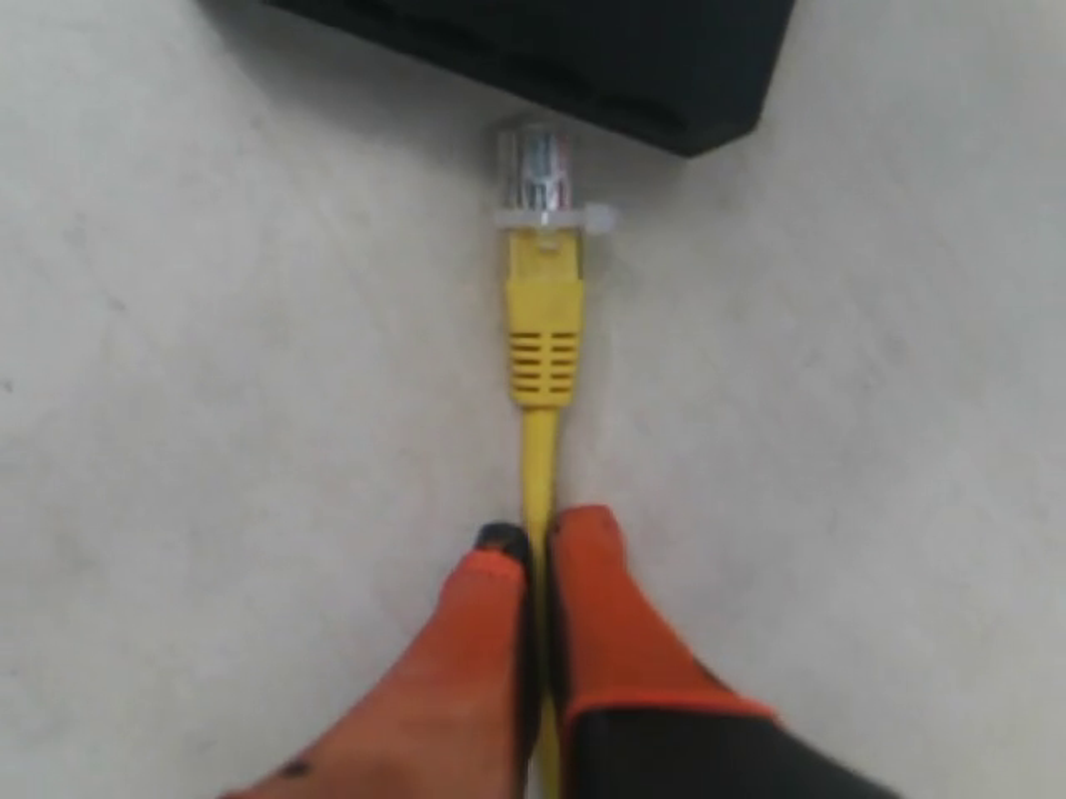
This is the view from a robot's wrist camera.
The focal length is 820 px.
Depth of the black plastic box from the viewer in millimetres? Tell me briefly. Depth: 112 mm.
